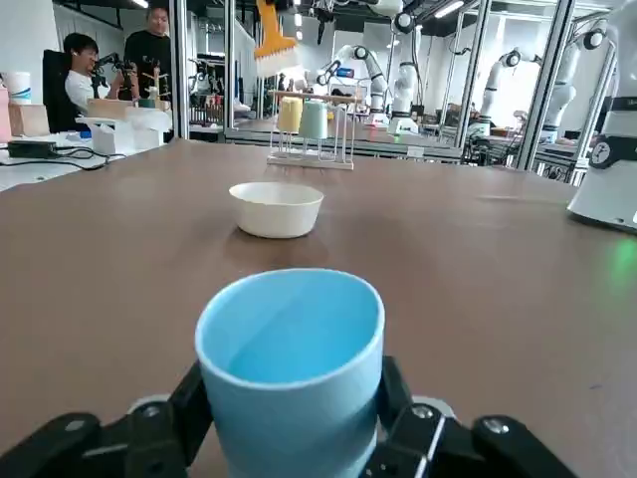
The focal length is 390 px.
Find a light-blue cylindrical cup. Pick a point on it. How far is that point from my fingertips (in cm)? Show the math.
Where the fingertips would meet: at (299, 369), depth ≈ 15.6 cm
Light-blue cylindrical cup: at (289, 341), depth ≈ 17.8 cm
Forward = object depth - fingertip depth = 17.8 - 15.6 = 2.2 cm
Right of the fingertips ≈ -0.6 cm
Down from the fingertips ≈ -0.6 cm
Straight-line distance = √(forward² + right² + down²) = √(2.2² + (-0.6)² + (-0.6)²) = 2.4 cm
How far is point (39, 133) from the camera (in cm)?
120.9
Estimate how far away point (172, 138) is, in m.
1.30
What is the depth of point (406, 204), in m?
0.69
